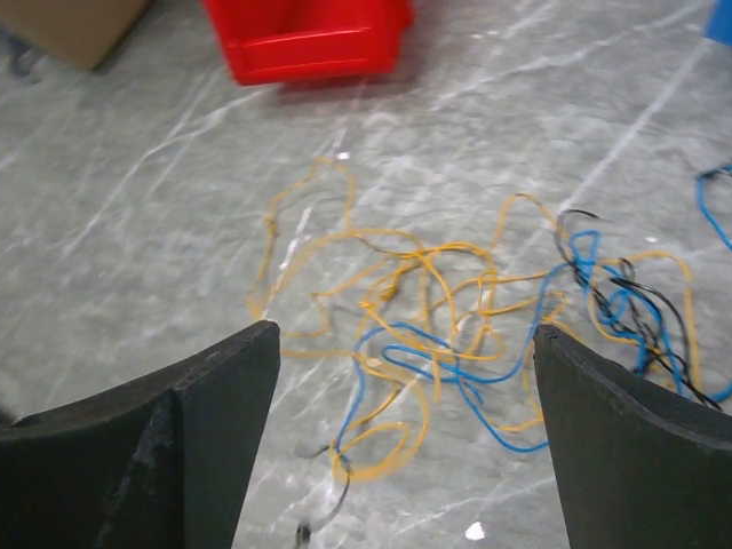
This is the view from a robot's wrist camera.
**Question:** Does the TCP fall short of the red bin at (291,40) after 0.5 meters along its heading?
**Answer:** No.

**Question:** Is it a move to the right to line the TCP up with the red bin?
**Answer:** No.

